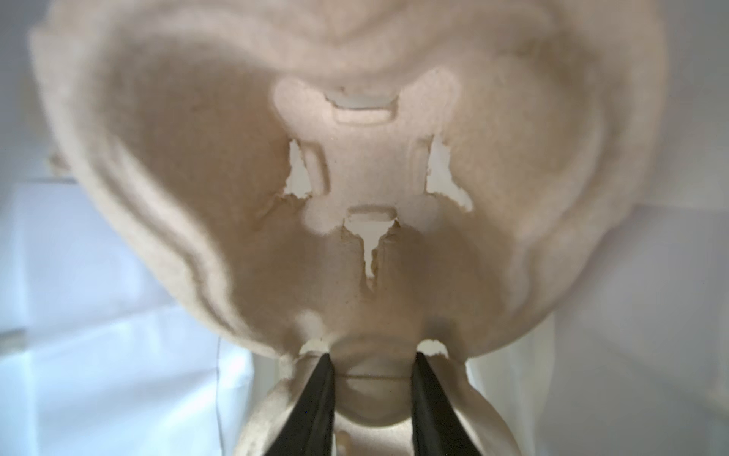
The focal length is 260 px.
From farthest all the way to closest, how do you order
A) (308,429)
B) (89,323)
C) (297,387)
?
(89,323) > (297,387) > (308,429)

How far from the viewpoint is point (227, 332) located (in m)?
0.086

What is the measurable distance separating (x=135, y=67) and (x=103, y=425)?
438mm

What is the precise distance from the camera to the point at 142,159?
54mm

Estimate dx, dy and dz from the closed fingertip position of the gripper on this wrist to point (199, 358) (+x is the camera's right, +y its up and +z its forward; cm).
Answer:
(-20.1, -9.8, 20.8)

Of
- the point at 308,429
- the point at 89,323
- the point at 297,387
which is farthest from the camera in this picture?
the point at 89,323

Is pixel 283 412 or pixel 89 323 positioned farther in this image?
pixel 89 323

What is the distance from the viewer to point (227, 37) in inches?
1.95

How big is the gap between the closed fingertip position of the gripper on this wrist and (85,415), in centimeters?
41.2

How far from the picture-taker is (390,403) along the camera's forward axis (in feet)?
0.290

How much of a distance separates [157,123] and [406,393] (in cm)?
10.0

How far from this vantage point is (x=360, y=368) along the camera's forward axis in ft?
0.283

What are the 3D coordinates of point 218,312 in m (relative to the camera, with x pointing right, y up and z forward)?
(-0.048, -0.026, 0.083)

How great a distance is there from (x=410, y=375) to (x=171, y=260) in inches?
3.19

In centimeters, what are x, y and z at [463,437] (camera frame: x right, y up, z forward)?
(2.3, -4.7, 6.1)

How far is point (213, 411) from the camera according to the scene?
0.307m

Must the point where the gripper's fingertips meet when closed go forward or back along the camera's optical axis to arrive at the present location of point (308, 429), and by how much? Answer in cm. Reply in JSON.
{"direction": "back", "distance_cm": 3.2}

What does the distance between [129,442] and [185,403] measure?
76mm

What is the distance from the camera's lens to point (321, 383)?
78 mm

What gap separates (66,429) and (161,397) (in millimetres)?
104

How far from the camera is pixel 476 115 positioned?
0.227ft

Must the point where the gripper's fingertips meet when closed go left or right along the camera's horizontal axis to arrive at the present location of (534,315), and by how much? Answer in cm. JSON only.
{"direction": "right", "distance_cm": 5.6}

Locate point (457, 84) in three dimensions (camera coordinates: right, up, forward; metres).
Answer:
(0.023, 0.033, 0.064)

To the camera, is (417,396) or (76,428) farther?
(76,428)

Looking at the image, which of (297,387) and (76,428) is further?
(76,428)

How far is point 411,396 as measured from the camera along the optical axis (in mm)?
87
